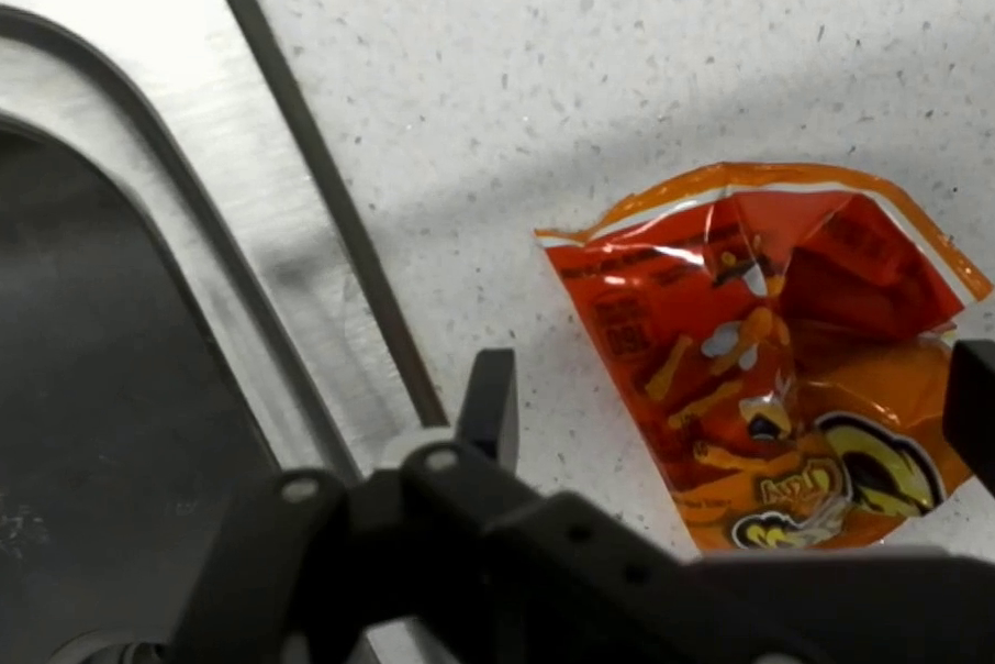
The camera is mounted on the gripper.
Operator: the packet, width
Roughly is fine.
Robot: About 0.09 metres
